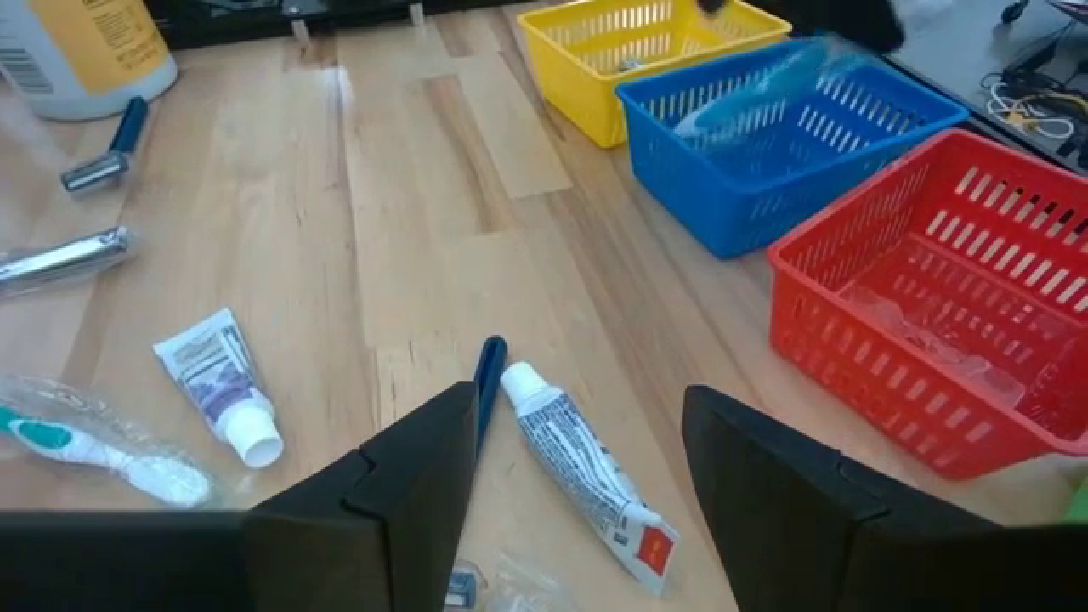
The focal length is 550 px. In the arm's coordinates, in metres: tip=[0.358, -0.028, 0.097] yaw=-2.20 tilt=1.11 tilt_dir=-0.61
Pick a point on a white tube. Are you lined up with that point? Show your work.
White tube: pixel (640, 538)
Going straight down, the gripper lands at: (582, 583)
Gap right in the image ~ 0.018 m
Gap up in the image ~ 0.007 m
Image right, in the arm's axes = (cos(yaw), sin(yaw)) = (cos(-2.20), sin(-2.20)) = (-0.589, -0.808)
Image up, in the arm's axes = (-sin(yaw), cos(yaw)) = (0.808, -0.589)
Move = gap right * image right + gap up * image up = 0.018 * (-0.589, -0.808) + 0.007 * (0.808, -0.589) = (-0.005, -0.019) m
New position = tip + move = (0.358, -0.028) + (-0.005, -0.019) = (0.353, -0.047) m
Length of the move = sqrt((-0.005)**2 + (-0.019)**2) = 0.01965 m
Lined up (within 0.02 m)? 0.01965 < 0.02, so yes
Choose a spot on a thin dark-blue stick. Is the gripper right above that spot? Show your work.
Thin dark-blue stick: pixel (493, 356)
Going straight down, the gripper lands at: (582, 583)
Gap right in the image ~ -0.036 m
Gap up in the image ~ 0.094 m
Image right, in the arm's axes = (cos(yaw), sin(yaw)) = (cos(-2.20), sin(-2.20)) = (-0.589, -0.808)
Image up, in the arm's axes = (-sin(yaw), cos(yaw)) = (0.808, -0.589)
Move = gap right * image right + gap up * image up = -0.036 * (-0.589, -0.808) + 0.094 * (0.808, -0.589) = (0.097, -0.026) m
New position = tip + move = (0.358, -0.028) + (0.097, -0.026) = (0.455, -0.054) m
Length of the move = sqrt(0.097**2 + (-0.026)**2) = 0.100 m
Lined up (within 0.02 m)? 0.100 >= 0.02, so no
